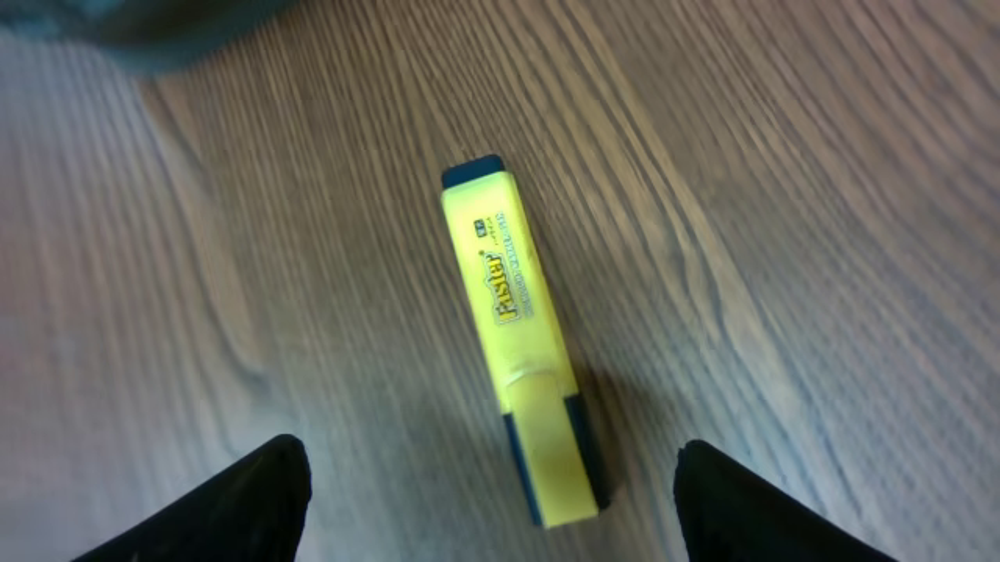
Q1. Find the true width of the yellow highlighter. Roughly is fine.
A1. 24 millimetres.

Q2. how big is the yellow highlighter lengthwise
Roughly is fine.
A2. 115 millimetres.

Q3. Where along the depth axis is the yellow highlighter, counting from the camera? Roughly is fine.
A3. 143 millimetres.

